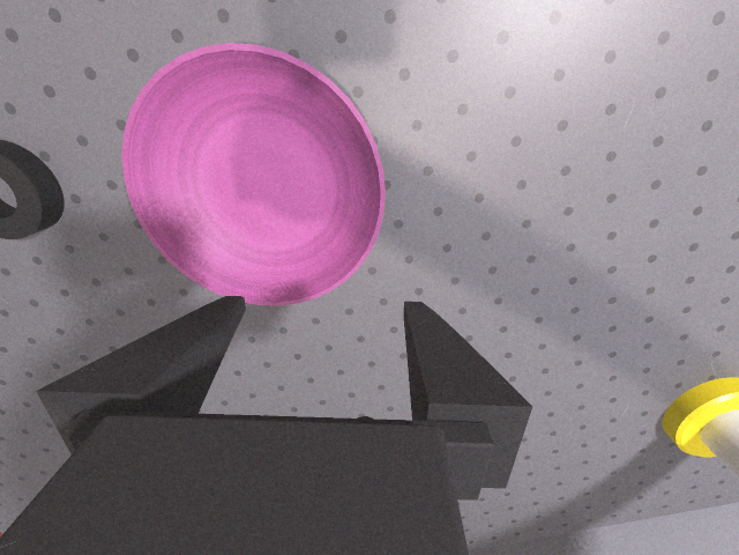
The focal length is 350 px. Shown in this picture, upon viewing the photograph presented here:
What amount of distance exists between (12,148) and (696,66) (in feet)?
1.402

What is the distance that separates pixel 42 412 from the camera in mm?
336

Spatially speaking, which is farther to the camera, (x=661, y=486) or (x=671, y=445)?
(x=661, y=486)

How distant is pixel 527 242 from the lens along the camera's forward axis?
0.260 m

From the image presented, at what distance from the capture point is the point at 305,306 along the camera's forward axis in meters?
0.284

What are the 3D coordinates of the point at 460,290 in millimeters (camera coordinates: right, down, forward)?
(73, 11, 279)

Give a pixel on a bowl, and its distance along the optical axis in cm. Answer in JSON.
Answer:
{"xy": [253, 174], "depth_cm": 23.1}

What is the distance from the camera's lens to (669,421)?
342 mm

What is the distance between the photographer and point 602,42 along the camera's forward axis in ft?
0.665

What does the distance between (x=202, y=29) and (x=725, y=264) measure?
404 mm

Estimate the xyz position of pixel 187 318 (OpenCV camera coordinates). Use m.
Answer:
(-0.058, 0.013, 0.109)

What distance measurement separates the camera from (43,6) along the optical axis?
0.630 ft

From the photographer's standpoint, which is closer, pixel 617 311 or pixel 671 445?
pixel 617 311

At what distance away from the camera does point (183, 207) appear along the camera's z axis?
0.763ft

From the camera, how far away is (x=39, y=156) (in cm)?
22.8

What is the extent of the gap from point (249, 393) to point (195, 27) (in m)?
0.285

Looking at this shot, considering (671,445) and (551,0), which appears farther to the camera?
(671,445)

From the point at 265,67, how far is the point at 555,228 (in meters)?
0.220
